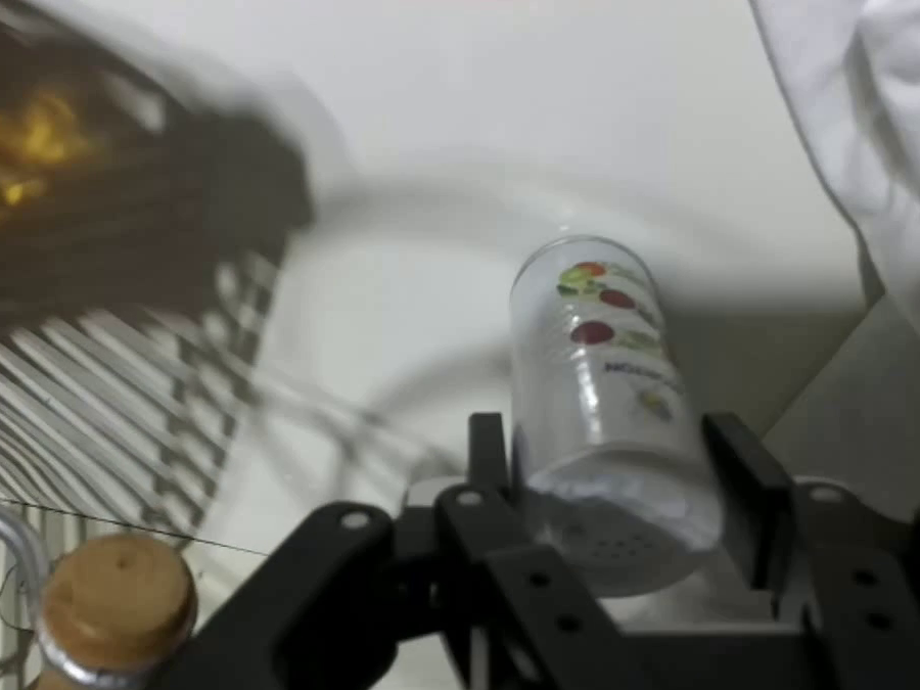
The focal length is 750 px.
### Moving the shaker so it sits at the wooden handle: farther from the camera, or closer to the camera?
closer

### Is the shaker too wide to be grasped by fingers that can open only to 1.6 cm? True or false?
true

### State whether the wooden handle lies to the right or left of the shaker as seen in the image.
left

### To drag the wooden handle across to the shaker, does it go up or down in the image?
up

